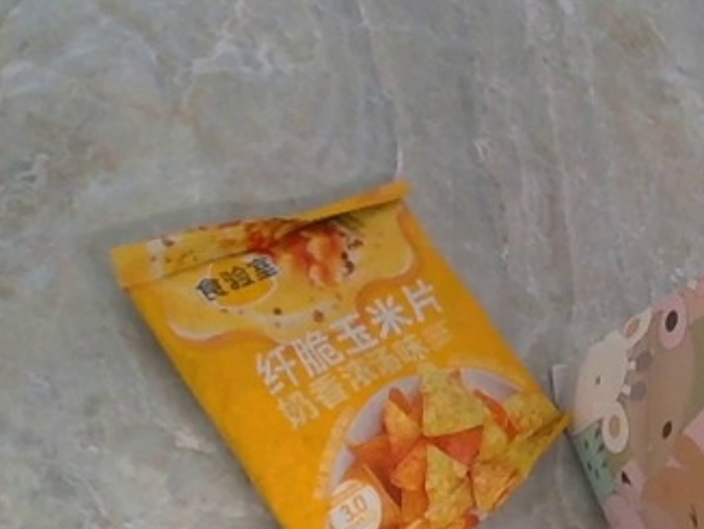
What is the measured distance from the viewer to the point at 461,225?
40.1 centimetres

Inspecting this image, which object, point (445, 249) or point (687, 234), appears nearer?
point (445, 249)

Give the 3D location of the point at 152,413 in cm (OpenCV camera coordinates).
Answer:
(-6.9, 5.2, 30.2)

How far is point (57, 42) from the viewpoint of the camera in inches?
14.64

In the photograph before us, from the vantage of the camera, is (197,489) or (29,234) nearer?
(197,489)

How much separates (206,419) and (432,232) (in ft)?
0.466

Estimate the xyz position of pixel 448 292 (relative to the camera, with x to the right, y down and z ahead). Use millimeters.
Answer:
(41, 12, 356)

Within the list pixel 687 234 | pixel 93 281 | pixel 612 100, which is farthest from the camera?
pixel 612 100

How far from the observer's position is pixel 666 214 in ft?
1.515

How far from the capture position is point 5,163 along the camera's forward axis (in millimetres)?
334

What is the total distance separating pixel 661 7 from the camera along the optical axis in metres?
0.570

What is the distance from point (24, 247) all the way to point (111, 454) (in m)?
0.083

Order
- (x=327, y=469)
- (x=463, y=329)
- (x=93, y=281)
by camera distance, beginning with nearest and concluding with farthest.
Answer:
(x=327, y=469) < (x=93, y=281) < (x=463, y=329)

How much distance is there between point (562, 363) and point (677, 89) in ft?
0.796

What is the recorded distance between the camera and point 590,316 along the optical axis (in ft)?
1.316

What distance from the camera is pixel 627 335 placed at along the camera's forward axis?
0.320m

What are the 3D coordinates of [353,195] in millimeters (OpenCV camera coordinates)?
(2, -30, 386)

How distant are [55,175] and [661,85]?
1.204ft

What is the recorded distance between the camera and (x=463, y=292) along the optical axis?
0.360 m

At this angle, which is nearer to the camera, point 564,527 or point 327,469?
point 327,469

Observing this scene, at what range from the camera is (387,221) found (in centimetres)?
36.4

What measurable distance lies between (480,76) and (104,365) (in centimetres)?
25.9

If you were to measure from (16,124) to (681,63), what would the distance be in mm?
406
